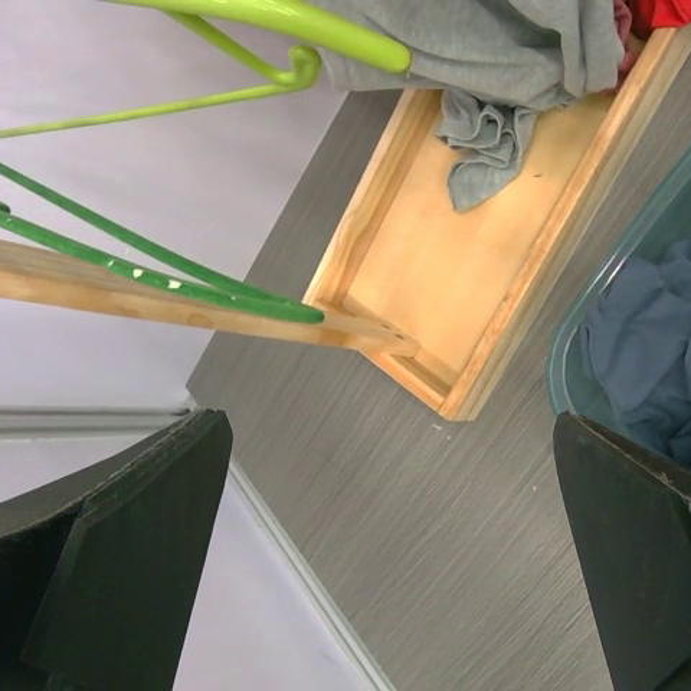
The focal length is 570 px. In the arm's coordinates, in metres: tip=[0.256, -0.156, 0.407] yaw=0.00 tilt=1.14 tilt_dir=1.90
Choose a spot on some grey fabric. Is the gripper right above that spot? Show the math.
Grey fabric: at (526, 53)
Where the gripper would land: (666, 430)
Error right in the image ≈ -0.060 m
Error up in the image ≈ 0.297 m
Image right, in the arm's axes = (cos(yaw), sin(yaw)) = (cos(0.00), sin(0.00)) = (1.000, 0.000)
Image up, in the arm's axes = (-sin(yaw), cos(yaw)) = (0.000, 1.000)
Move = error right × image right + error up × image up = -0.060 × (1.000, 0.000) + 0.297 × (0.000, 1.000) = (-0.060, 0.297) m
Target = tip + move = (0.256, -0.156) + (-0.060, 0.297) = (0.196, 0.141) m
Length of the move = √((-0.060)² + 0.297²) = 0.303 m
Lined up (within 0.02 m)? 0.303 ≥ 0.02, so no
